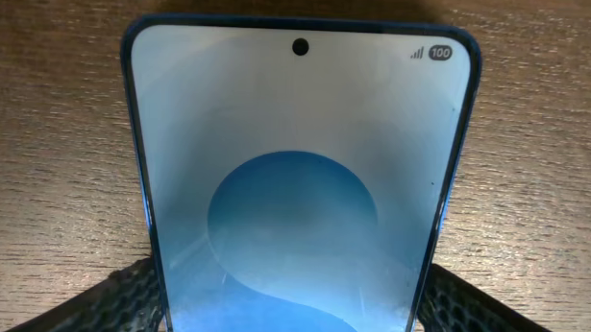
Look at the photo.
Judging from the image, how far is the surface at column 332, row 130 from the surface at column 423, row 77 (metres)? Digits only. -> 0.02
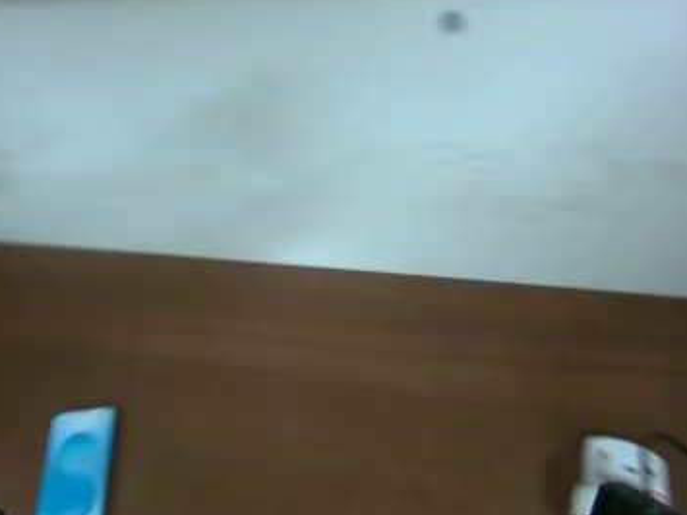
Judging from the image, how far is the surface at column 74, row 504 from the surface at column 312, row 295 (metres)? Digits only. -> 0.35
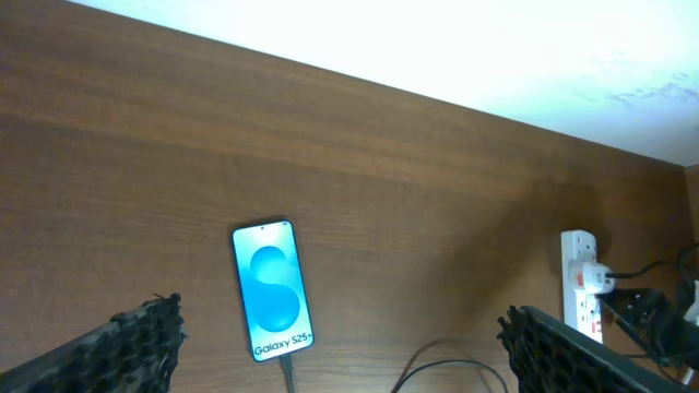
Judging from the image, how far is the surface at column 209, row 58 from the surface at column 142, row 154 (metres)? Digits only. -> 0.15
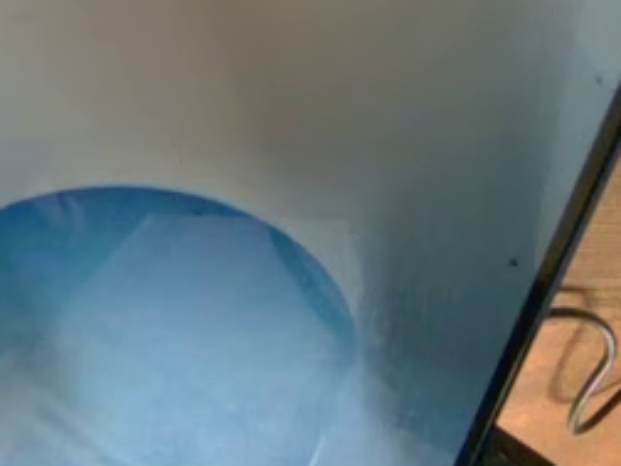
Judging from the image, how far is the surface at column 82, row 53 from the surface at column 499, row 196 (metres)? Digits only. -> 0.04
